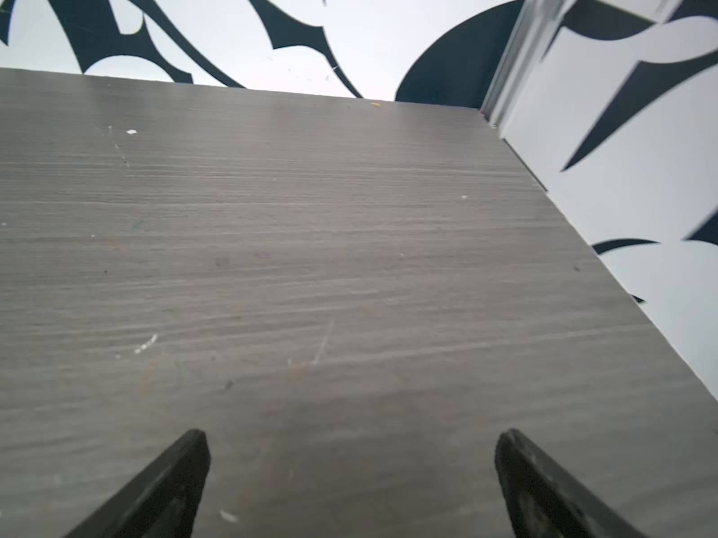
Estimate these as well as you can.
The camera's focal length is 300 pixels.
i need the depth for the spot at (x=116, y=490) The camera is 12.0 centimeters from the spot at (x=116, y=490).
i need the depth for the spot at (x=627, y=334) The camera is 21.3 centimeters from the spot at (x=627, y=334).
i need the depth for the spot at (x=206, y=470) The camera is 9.0 centimeters from the spot at (x=206, y=470).
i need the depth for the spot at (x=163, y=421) The camera is 13.7 centimeters from the spot at (x=163, y=421).
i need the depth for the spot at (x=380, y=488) The camera is 13.4 centimeters from the spot at (x=380, y=488).
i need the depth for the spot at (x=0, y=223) The camera is 19.1 centimeters from the spot at (x=0, y=223).
